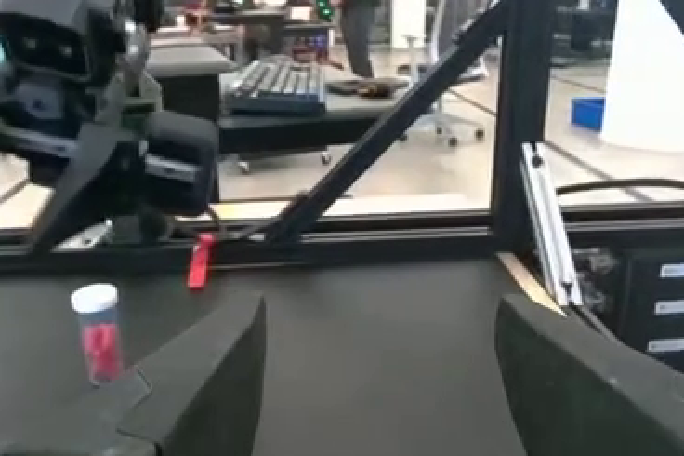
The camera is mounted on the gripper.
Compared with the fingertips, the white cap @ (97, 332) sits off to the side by 15.6 cm left.
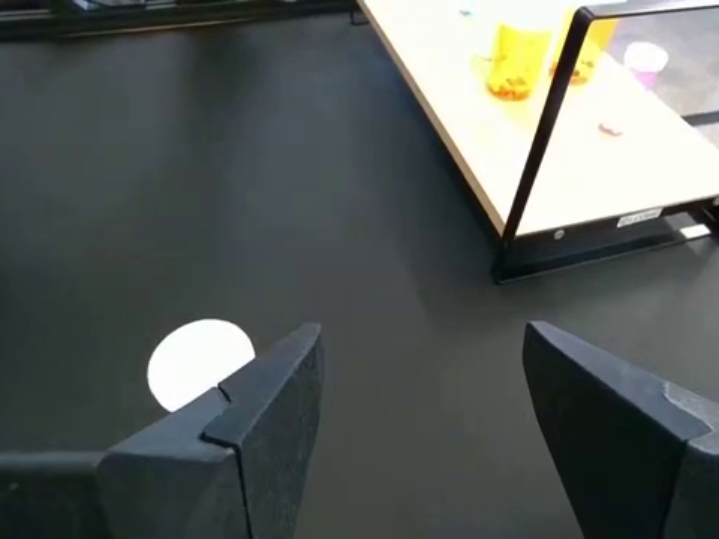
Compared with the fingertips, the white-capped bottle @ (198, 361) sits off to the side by 12.3 cm left.
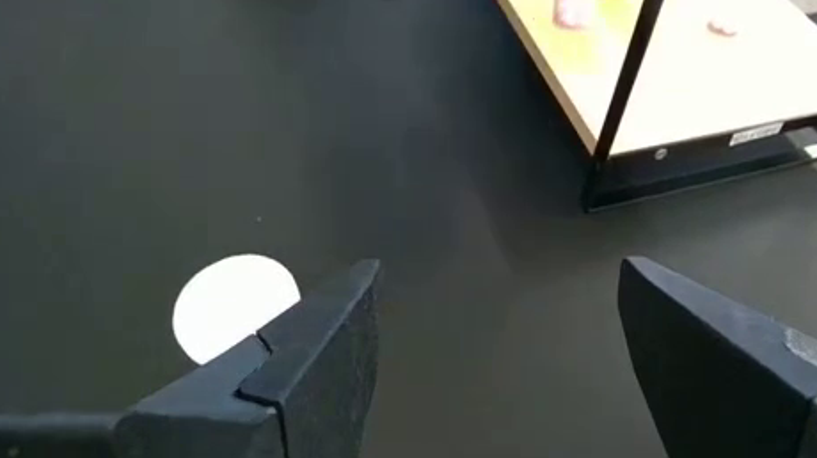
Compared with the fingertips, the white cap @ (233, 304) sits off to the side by 12.3 cm left.
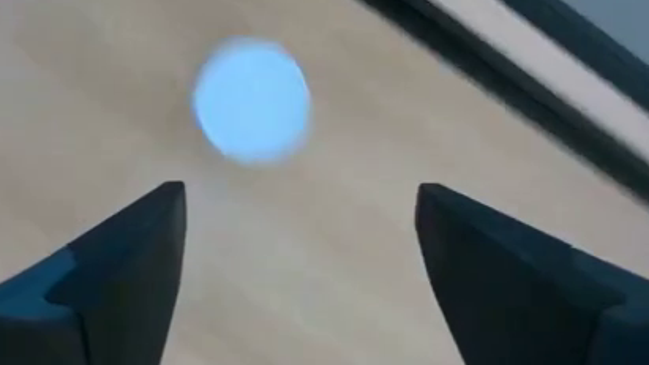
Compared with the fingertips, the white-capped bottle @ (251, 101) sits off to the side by 1.1 cm left.
